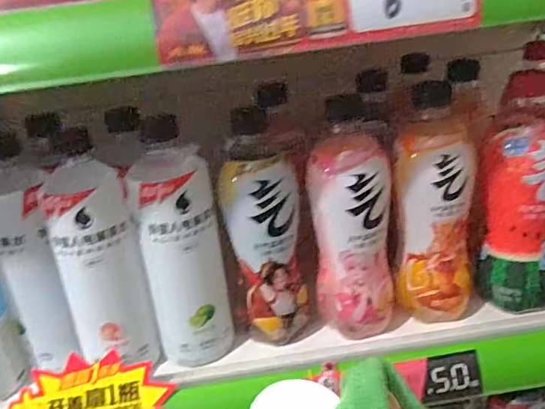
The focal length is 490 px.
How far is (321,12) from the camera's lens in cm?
28.9

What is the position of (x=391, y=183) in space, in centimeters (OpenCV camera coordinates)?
(9.9, -1.7, 41.4)

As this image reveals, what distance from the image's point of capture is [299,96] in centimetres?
48.3

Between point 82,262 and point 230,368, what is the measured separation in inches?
6.27

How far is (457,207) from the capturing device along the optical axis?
0.413 metres

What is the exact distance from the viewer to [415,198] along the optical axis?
16.29 inches

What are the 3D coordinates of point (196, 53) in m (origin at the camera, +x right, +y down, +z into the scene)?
(-0.045, -0.088, 0.285)

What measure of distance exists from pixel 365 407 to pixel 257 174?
24.8cm

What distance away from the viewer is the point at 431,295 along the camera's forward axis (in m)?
0.435

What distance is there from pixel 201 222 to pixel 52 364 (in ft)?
0.656

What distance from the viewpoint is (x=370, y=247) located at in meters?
0.411

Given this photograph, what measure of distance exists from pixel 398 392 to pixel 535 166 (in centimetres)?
28.0

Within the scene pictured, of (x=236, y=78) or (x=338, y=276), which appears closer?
(x=338, y=276)

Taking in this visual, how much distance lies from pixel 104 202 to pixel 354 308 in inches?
8.89

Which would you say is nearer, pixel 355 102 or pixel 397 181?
pixel 397 181

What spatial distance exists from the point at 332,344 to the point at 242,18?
0.290 metres

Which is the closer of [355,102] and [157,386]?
[157,386]

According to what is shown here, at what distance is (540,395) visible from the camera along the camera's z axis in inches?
20.68

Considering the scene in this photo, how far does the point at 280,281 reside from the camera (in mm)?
419

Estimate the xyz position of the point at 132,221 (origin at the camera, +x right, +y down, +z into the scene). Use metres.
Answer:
(-0.115, 0.014, 0.394)

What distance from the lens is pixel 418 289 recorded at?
43.9cm
